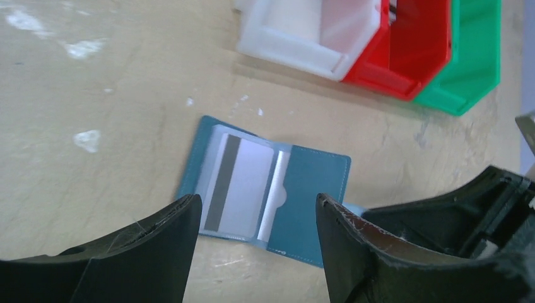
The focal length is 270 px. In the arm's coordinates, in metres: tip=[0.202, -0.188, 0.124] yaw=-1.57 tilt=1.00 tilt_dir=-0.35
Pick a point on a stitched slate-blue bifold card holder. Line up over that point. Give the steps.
Stitched slate-blue bifold card holder: pixel (258, 178)
Going straight down, the gripper lands at: (208, 191)
Error right in the image ≈ 0.049 m
Error up in the image ≈ 0.011 m
Image right, in the arm's axes = (cos(yaw), sin(yaw)) = (cos(-1.57), sin(-1.57)) = (0.001, -1.000)
Image up, in the arm's axes = (-sin(yaw), cos(yaw)) = (1.000, 0.001)
Move = error right · image right + error up · image up = 0.049 · (0.001, -1.000) + 0.011 · (1.000, 0.001) = (0.011, -0.049) m
Goal = tip + move = (0.202, -0.188) + (0.011, -0.049) = (0.213, -0.237) m
Distance to move = √(0.011² + (-0.049)²) = 0.050 m
Lined up before the move (within 0.02 m)? 0.050 ≥ 0.02, so no
